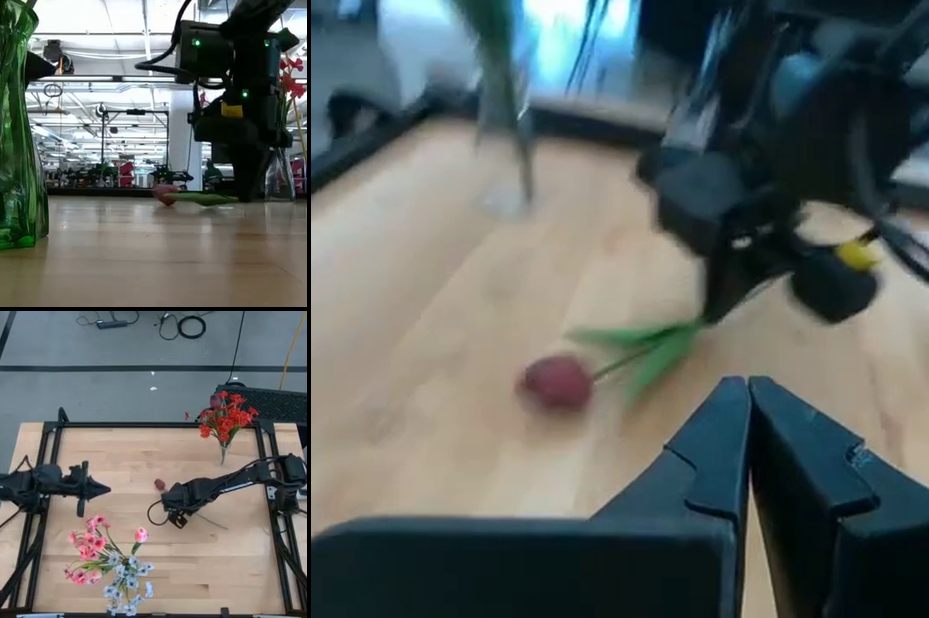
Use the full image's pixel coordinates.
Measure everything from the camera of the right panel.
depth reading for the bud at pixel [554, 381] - 34.5 centimetres
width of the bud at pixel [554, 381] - 4.5 centimetres
